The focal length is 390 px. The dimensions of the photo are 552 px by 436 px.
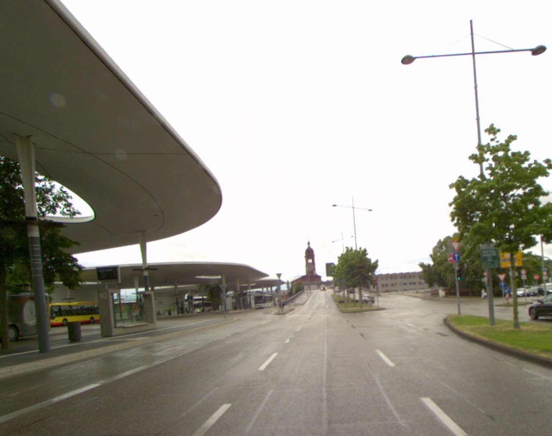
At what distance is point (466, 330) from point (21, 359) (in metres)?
16.1

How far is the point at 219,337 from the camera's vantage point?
62.9 feet

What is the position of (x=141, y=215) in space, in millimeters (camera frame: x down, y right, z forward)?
(66, -7828, 25891)

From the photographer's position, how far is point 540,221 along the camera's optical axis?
44.5ft

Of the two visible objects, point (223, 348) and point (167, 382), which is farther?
point (223, 348)

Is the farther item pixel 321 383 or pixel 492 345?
pixel 492 345

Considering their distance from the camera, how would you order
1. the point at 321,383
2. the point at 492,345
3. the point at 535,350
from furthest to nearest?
the point at 492,345
the point at 535,350
the point at 321,383

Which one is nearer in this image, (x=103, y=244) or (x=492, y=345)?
(x=492, y=345)

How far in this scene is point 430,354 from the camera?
10475 millimetres

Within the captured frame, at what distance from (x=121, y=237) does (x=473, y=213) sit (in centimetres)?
2642

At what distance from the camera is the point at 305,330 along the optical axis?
20.5 meters

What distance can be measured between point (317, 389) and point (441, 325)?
1553 centimetres

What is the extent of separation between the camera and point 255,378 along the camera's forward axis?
8256mm

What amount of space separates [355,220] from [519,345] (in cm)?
3772

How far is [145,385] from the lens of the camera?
8.39 meters

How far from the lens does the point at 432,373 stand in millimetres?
7731

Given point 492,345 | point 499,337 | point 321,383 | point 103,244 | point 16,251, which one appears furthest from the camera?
point 103,244

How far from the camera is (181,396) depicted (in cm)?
710

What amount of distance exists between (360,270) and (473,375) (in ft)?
117

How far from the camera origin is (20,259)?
1741 cm

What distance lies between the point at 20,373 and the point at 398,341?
457 inches

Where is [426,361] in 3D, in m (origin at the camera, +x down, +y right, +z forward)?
(3.59, 3.86, 9.14)

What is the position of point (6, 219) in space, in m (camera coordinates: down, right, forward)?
(0.28, -9.97, 16.93)
